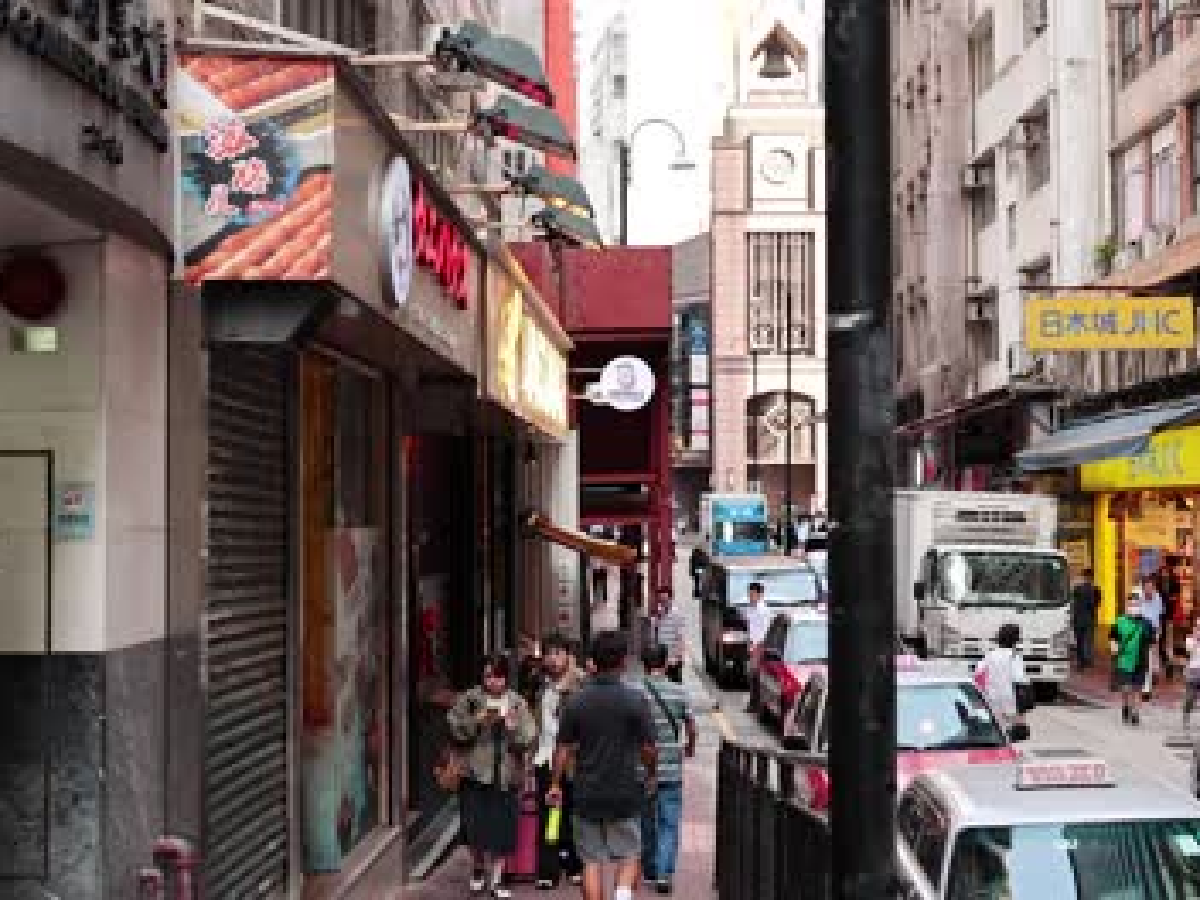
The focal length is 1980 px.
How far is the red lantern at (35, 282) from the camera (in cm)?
748.0
